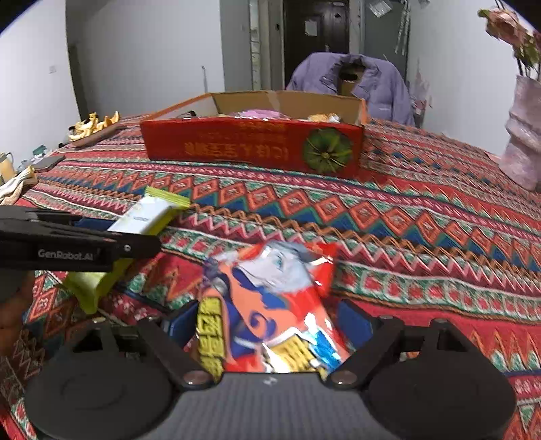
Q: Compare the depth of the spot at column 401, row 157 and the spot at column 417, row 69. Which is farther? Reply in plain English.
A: That would be the spot at column 417, row 69.
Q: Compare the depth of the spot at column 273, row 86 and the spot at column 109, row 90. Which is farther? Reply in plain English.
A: That would be the spot at column 273, row 86.
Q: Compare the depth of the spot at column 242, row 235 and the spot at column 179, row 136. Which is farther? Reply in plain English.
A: That would be the spot at column 179, row 136.
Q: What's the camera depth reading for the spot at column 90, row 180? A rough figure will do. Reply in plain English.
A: It's 34 cm away.
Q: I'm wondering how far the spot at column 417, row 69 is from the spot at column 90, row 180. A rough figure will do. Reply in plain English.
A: roughly 249 cm
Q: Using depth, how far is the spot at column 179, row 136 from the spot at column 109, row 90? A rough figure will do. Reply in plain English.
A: I'd say 396 cm.
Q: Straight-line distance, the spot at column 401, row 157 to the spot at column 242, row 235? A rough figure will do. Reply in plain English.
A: About 30 cm apart.
